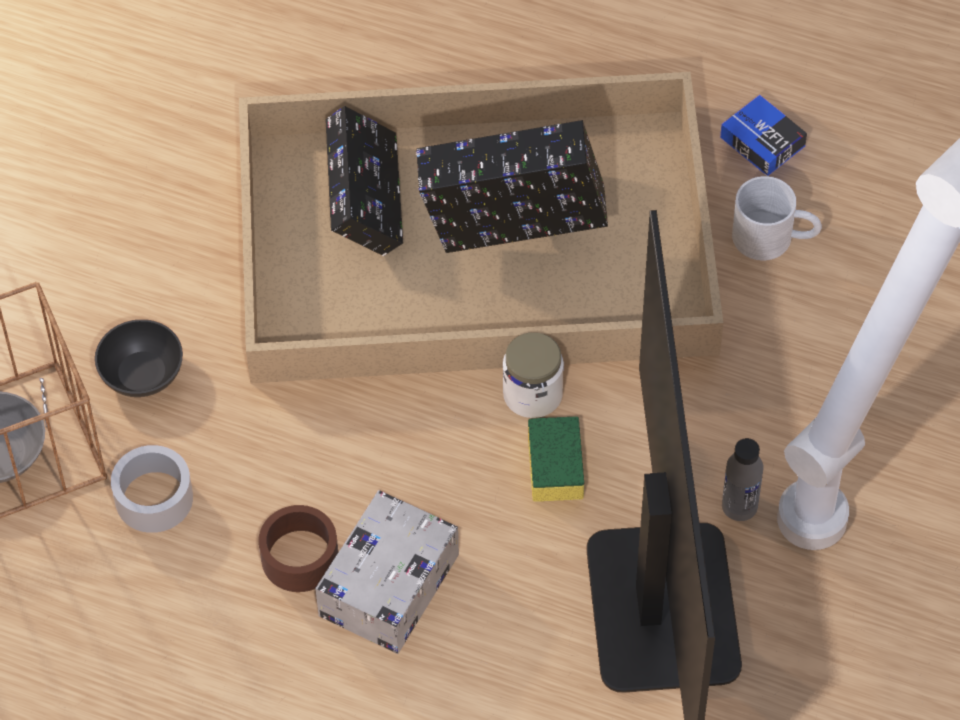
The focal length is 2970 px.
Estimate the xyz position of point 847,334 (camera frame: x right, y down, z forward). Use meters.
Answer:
(0.471, -0.033, 3.816)

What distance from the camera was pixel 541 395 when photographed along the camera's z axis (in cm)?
370.3

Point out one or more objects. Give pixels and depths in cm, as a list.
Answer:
- sponge (555, 459): 367.3 cm

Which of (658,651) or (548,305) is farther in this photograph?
(548,305)

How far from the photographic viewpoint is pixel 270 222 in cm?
391.5

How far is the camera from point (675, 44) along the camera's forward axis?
13.362 ft

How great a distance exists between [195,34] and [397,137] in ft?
1.094

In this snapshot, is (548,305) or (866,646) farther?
(548,305)

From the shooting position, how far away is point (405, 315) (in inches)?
150.95

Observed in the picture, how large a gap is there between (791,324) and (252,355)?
69.4cm

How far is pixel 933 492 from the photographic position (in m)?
3.690

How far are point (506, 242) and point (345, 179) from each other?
0.225 metres

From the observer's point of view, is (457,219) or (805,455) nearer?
(805,455)

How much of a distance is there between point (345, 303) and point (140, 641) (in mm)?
540

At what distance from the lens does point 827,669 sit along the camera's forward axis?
3560 millimetres

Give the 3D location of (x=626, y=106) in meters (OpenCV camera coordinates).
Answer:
(0.196, -0.340, 3.989)

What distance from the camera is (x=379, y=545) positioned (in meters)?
3.573

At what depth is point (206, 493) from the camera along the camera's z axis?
3698 mm
